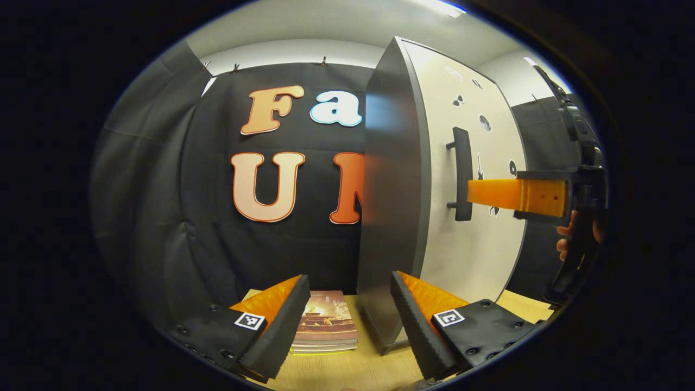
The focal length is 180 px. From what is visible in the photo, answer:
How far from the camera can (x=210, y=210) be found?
0.587 metres

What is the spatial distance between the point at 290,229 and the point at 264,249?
0.149 meters

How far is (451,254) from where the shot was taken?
222 millimetres

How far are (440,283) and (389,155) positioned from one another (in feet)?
0.973

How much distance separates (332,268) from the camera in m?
0.642

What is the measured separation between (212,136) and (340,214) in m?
0.708

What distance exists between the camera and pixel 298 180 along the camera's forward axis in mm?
631

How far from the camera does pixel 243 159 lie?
1.973 ft

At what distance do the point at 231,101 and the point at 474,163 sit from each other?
3.226ft

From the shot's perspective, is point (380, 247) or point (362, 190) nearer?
point (380, 247)

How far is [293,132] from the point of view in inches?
25.25

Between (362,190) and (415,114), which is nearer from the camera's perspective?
(415,114)

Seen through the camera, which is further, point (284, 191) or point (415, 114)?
point (284, 191)

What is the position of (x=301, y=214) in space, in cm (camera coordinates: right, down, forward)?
(-16.4, 6.9, 63.0)

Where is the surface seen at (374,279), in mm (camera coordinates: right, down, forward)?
(72, 226, 378)

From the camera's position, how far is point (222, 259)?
1.976 ft

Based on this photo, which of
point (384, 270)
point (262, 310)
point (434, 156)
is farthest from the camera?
point (384, 270)

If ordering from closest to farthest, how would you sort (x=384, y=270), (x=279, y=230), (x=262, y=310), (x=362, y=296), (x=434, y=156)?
(x=262, y=310) < (x=434, y=156) < (x=384, y=270) < (x=362, y=296) < (x=279, y=230)

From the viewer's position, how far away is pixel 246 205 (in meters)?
0.605

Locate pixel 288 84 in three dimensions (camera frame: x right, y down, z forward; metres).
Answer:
(-0.280, -0.626, 0.639)

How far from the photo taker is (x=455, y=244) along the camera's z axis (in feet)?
0.728

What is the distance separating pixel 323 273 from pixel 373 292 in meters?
0.317

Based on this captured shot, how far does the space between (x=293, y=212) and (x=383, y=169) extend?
40.0 centimetres
